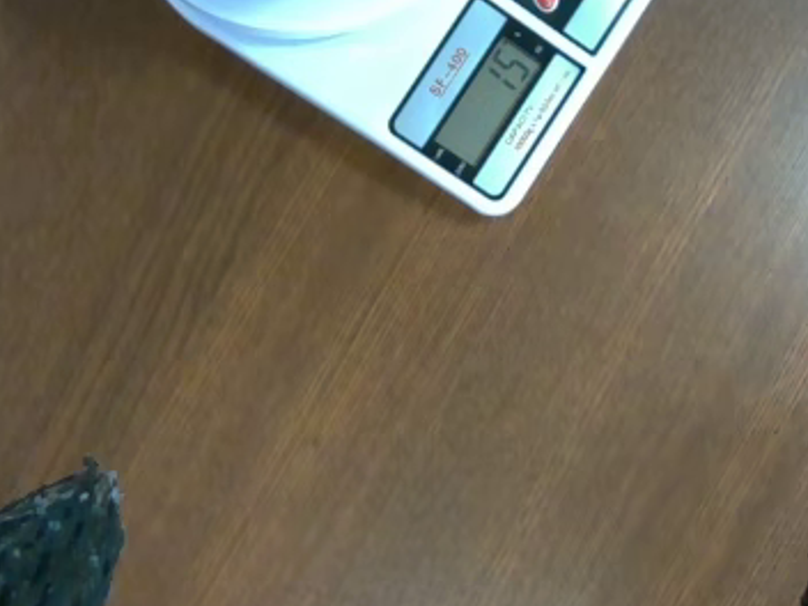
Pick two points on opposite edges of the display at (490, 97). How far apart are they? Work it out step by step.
Physical size ≈ 5.2 cm
Opposite edges: (454, 153), (522, 49)
Size in pixels = √((522 - 454)² + (153 - 49)²) = 124 px
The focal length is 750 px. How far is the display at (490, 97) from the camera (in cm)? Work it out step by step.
Distance from the camera = focal length · physical size / size in pixels = 750 · 5.2 / 124 = 31.5 cm
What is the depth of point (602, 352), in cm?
32.2
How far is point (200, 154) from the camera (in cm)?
32.2
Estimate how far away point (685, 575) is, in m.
0.318
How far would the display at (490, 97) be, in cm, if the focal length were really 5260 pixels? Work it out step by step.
Distance from the camera = focal length · physical size / size in pixels = 5260 · 5.2 / 124 = 220.6 cm
